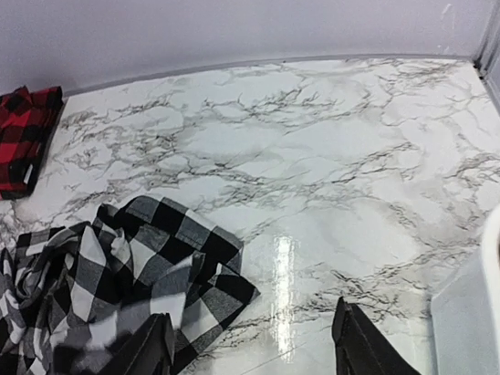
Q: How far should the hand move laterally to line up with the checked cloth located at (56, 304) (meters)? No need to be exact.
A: Approximately 0.22 meters left.
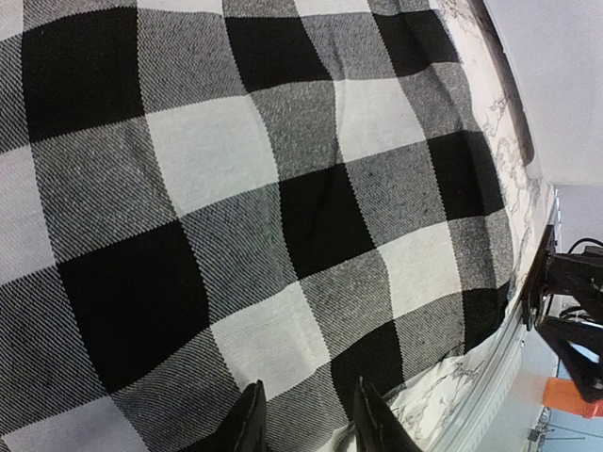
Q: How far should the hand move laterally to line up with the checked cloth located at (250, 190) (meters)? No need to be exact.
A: Approximately 0.02 meters left.
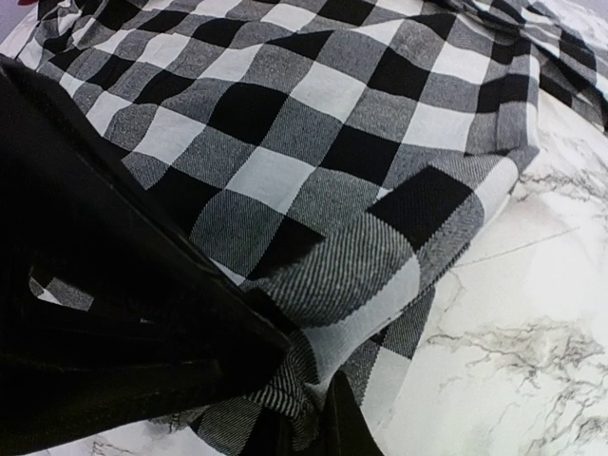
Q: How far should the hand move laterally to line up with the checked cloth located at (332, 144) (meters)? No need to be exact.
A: Approximately 0.02 meters right.
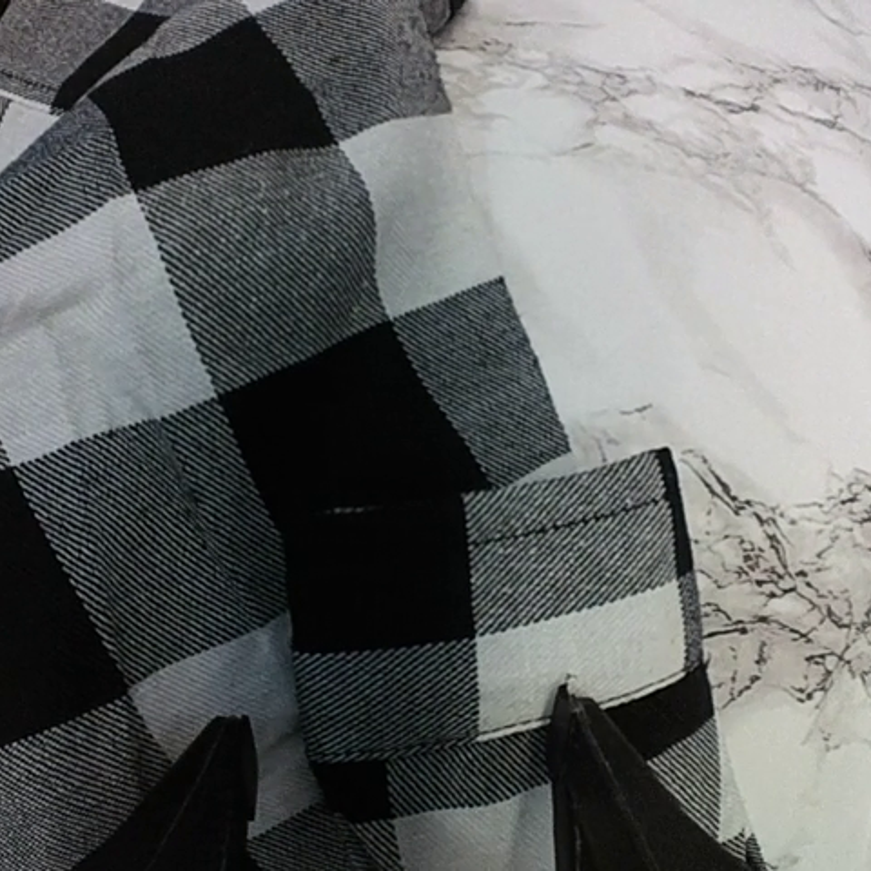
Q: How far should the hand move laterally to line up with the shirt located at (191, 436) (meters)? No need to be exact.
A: Approximately 0.03 meters left.
